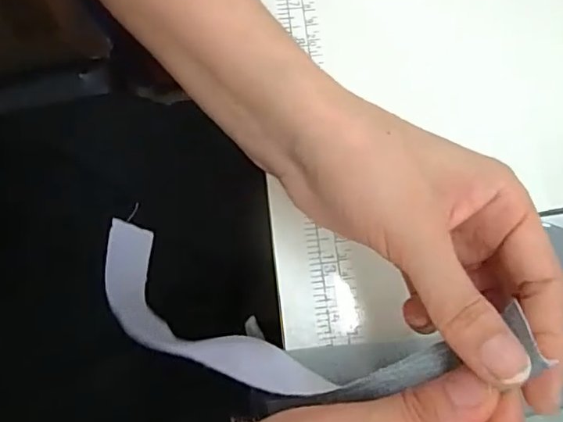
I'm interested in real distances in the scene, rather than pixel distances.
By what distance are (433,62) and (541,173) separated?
0.308 feet

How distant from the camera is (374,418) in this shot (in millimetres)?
197

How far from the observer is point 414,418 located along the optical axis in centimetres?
19.7

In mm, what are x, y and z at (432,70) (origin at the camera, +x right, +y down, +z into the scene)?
(97, -90, 331)

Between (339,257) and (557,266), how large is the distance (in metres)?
0.122

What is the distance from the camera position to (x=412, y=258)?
0.628 ft

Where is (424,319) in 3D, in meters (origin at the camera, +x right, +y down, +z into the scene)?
(0.061, 0.044, 0.232)

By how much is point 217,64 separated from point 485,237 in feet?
0.436

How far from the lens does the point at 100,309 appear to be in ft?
1.260

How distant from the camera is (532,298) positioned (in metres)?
0.205

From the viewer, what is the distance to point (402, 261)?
19.3 centimetres

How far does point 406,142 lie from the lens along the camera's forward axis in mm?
201

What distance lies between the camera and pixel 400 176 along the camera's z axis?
19.4 centimetres

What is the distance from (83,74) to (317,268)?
1.458 feet

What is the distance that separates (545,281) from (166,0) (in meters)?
0.197

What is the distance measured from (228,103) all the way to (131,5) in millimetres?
73

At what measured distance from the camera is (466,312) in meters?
0.190

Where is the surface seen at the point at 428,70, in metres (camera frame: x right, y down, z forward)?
(0.094, -0.090, 0.331)
